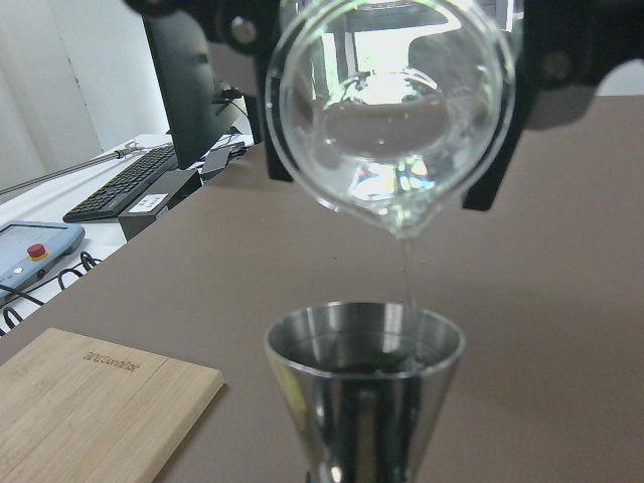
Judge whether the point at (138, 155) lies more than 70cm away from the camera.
Yes
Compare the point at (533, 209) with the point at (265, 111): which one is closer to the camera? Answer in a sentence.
The nearer one is the point at (265, 111).
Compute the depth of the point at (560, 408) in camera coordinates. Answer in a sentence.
It's roughly 38.6cm from the lens.
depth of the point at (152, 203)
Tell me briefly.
Looks like 95.2cm.
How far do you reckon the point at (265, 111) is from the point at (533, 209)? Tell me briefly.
Just about 64.7cm.
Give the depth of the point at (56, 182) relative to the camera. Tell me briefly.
Around 130.7cm.
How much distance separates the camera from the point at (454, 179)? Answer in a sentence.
It's 10.7cm away.
